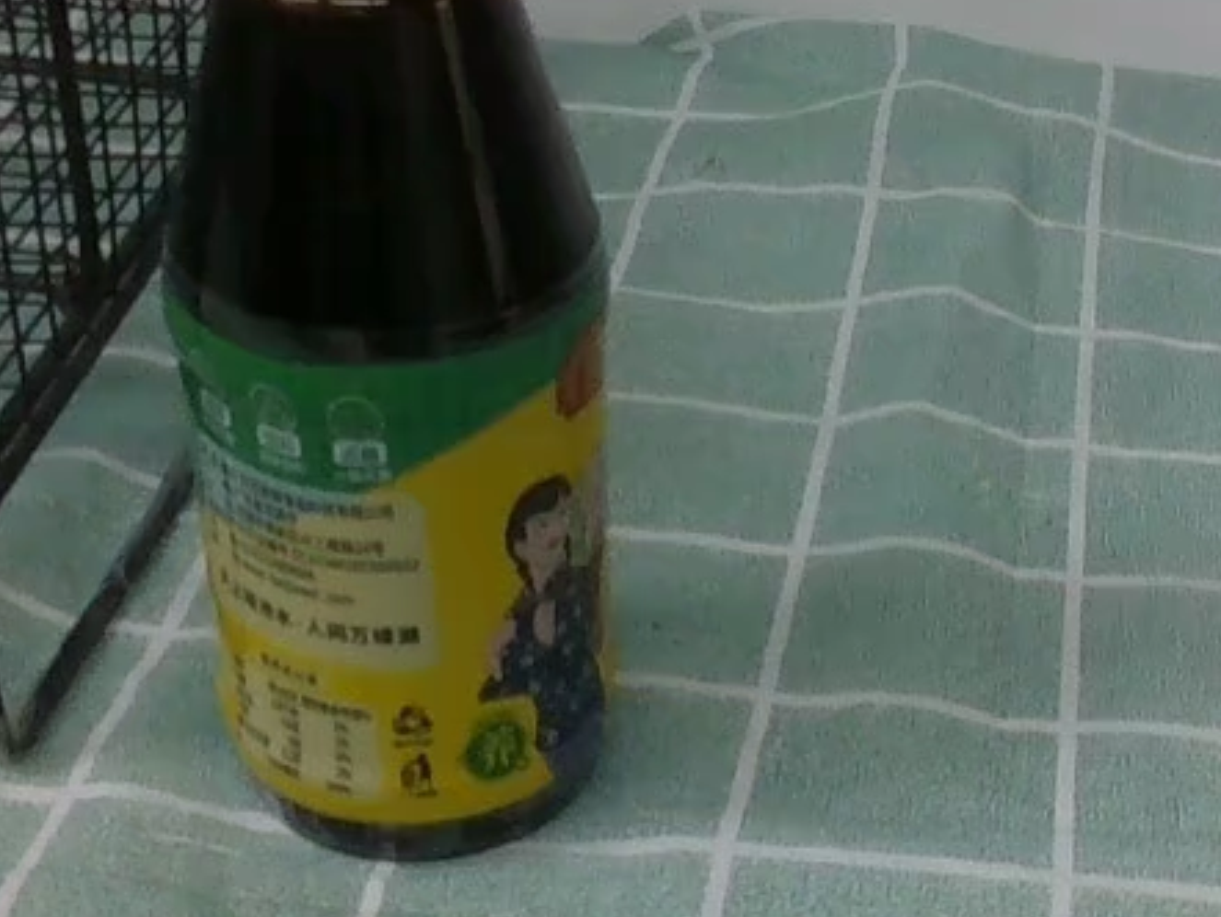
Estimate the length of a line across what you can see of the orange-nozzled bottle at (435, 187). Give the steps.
Actual span ≈ 5.1 cm
Opposite edges: (179, 191), (590, 185)
Span in pixels = √((590 - 179)² + (191 - 185)²) = 411 px
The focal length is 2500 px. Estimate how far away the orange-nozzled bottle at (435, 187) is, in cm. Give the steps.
Depth = focal length × actual span / span in pixels = 2500 × 5.1 / 411 = 31.0 cm
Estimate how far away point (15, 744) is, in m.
0.377
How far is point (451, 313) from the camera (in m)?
0.309
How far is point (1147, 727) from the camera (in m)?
0.393
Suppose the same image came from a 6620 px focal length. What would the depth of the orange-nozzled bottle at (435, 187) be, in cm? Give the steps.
Depth = focal length × actual span / span in pixels = 6620 × 5.1 / 411 = 82.1 cm
